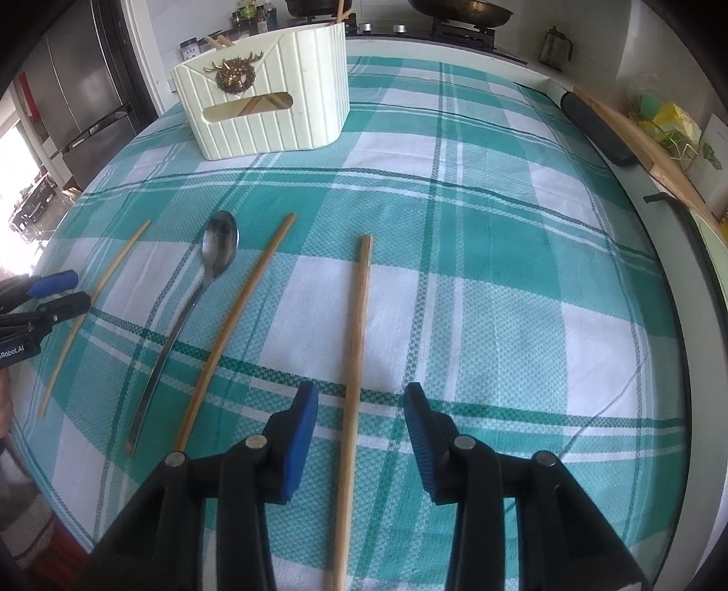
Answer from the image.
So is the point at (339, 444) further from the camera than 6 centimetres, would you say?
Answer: yes
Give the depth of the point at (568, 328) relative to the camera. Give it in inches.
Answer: 5.7 inches
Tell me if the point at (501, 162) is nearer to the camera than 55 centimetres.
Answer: yes
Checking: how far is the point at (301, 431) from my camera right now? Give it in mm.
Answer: 86 millimetres
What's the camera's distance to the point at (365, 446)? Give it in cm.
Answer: 12.4 centimetres
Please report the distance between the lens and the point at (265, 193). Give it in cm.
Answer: 20.9 centimetres
